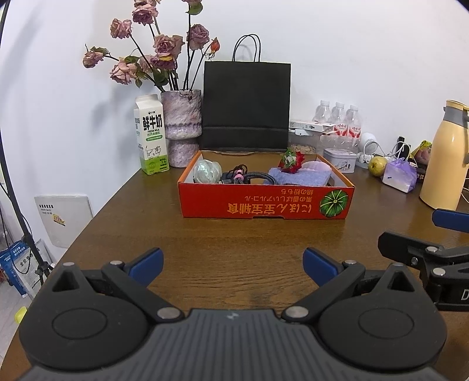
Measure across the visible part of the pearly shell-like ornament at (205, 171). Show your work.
Real span: about 6.1 cm
Edge pixels: (193, 170), (222, 173)
Span in the image = sqrt((222 - 193)^2 + (173 - 170)^2) = 29 px
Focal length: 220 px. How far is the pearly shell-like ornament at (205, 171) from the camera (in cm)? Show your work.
Depth = focal length * real span / span in the image = 220 * 6.1 / 29 = 46.3 cm
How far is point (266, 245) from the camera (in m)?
0.337
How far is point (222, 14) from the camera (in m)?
0.549
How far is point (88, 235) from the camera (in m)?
0.340
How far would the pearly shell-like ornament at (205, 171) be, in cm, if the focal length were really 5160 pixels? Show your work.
Depth = focal length * real span / span in the image = 5160 * 6.1 / 29 = 1085.4 cm
